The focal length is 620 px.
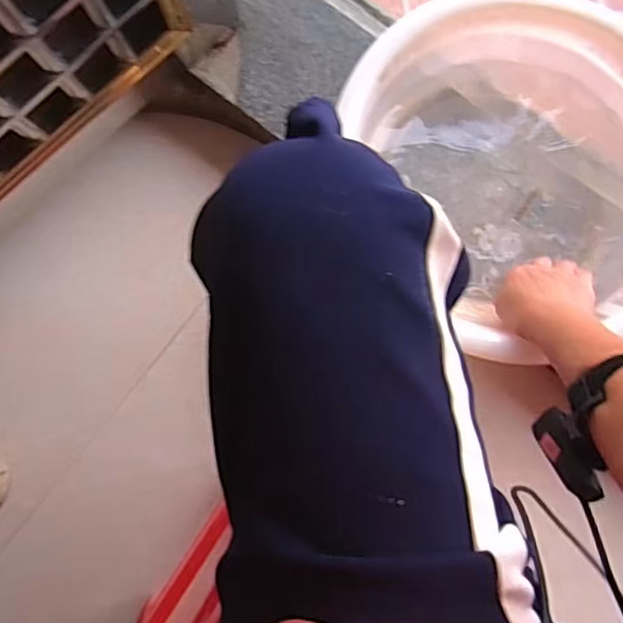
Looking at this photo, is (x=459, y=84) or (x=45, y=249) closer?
(x=459, y=84)

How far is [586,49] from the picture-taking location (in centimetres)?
66.3

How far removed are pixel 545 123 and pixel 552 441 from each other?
1.218 ft

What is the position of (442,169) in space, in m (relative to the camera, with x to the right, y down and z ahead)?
(0.155, -0.171, 0.731)

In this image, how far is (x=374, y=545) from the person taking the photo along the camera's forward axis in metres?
0.349

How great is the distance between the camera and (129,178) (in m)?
0.813

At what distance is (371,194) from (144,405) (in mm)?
583

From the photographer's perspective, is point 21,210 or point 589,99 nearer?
point 589,99

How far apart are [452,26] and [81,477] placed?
0.710 meters

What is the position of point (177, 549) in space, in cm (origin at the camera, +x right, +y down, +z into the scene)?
(-17.3, 30.1, 82.7)

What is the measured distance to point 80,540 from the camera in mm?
819

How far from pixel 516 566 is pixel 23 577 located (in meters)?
0.667

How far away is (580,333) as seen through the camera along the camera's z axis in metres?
0.529

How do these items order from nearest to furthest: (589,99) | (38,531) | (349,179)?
(349,179)
(589,99)
(38,531)

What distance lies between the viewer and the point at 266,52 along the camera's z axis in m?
0.746

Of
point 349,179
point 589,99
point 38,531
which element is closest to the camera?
point 349,179

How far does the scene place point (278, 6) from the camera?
748mm

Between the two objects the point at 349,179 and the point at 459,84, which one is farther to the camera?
the point at 459,84

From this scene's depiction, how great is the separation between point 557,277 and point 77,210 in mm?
605

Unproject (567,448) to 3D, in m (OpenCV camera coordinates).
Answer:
(0.196, 0.103, 0.500)

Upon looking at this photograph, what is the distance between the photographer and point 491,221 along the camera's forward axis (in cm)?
73.3

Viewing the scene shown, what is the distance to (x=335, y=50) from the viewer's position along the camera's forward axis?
747 mm

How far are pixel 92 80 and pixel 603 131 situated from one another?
576 mm
